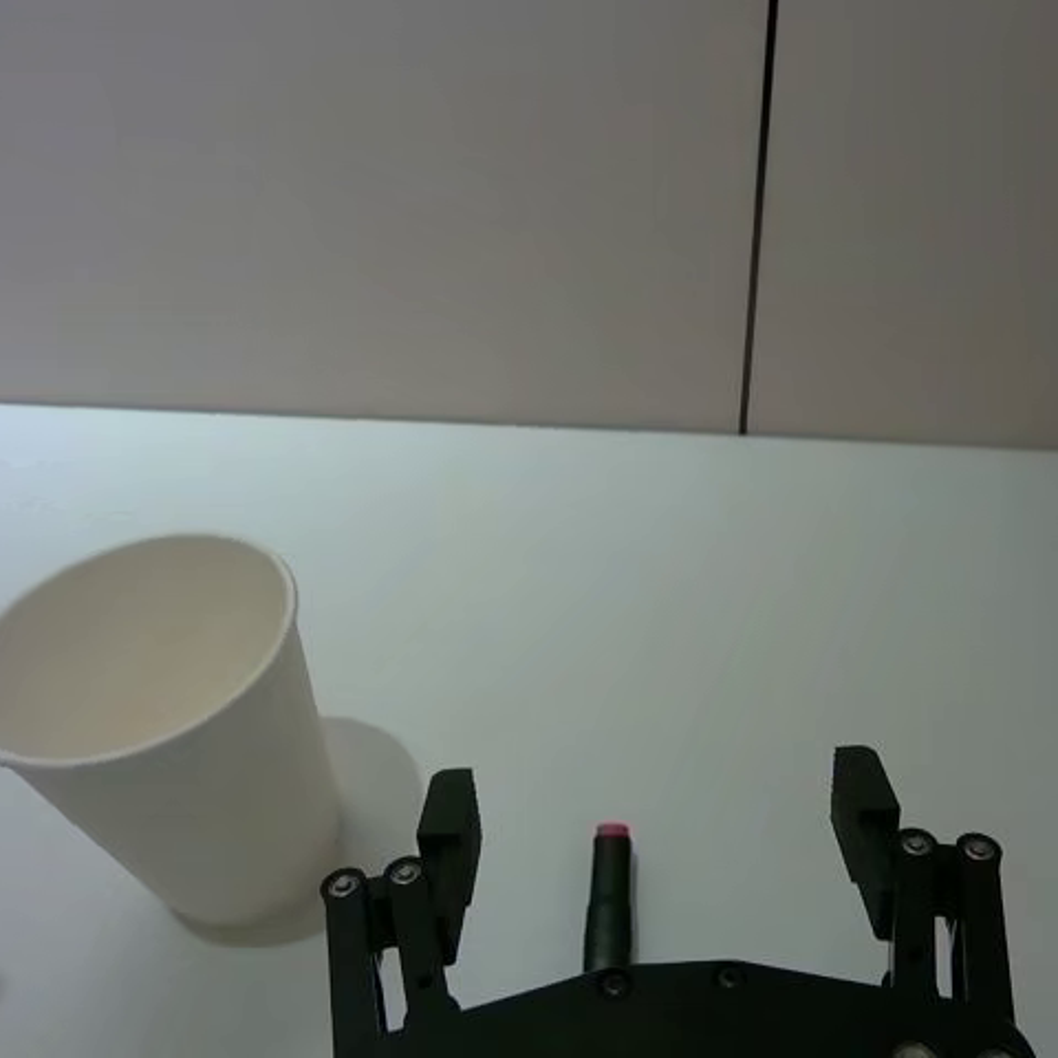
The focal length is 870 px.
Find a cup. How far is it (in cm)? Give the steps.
Location: (142, 684)
Edge pixels: (106, 551), (181, 913)
Apparent size = √((181 − 106)² + (913 − 551)²) = 370 px
Actual size ≈ 12.1 cm
Distance = focal length × actual size / apparent size = 870 × 12.1 / 370 = 28.5 cm
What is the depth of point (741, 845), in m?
0.322
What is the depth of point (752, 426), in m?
0.500
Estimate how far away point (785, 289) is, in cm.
44.3
